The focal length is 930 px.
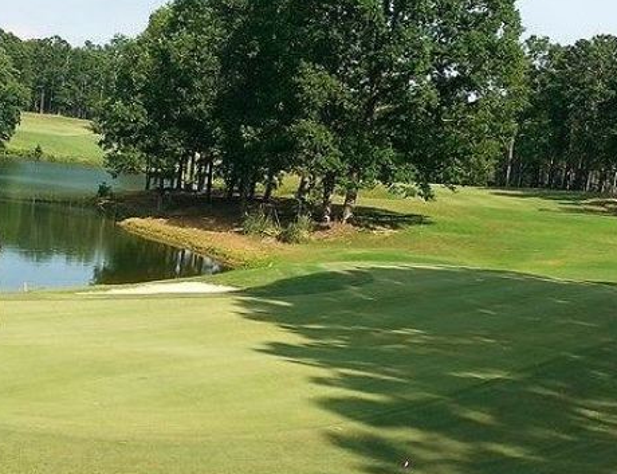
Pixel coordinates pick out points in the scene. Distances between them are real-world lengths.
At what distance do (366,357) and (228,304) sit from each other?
6231 millimetres

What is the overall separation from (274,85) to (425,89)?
1032 cm

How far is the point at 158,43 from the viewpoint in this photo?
71152 millimetres

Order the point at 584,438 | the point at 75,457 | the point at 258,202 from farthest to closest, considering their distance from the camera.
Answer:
1. the point at 258,202
2. the point at 584,438
3. the point at 75,457

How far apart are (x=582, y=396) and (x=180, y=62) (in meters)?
51.4

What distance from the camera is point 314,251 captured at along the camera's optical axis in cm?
4978

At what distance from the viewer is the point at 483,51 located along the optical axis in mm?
53910

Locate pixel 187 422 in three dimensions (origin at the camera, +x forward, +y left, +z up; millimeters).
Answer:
(13766, 1803, -2750)

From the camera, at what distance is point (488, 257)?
50.6m

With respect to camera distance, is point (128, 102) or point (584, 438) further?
point (128, 102)

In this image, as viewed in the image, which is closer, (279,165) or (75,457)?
(75,457)

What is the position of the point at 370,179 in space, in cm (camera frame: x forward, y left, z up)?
(5382, -358, 332)

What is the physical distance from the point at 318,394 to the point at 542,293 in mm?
13661

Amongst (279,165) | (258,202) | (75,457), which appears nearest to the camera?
(75,457)

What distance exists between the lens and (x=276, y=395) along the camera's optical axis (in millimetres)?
15405

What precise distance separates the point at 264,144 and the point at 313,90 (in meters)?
5.15

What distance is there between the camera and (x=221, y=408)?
47.5ft

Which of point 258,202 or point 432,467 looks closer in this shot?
point 432,467

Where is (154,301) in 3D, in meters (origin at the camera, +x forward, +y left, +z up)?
(23.99, 3.97, -1.67)

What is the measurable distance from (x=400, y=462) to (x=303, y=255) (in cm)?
3535

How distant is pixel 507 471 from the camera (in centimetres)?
1320

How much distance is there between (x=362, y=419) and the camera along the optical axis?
48.7 feet

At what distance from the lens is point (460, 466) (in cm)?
1329
